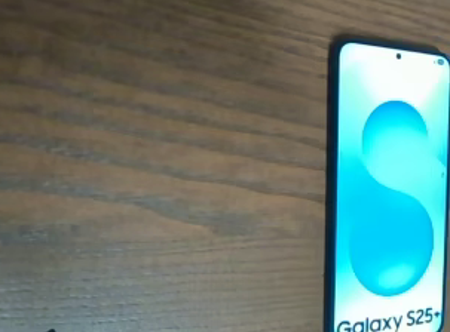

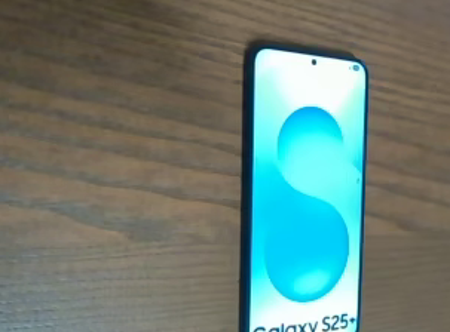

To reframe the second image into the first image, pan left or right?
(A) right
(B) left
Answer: B
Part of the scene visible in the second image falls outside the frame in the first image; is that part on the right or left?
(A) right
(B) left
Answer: A
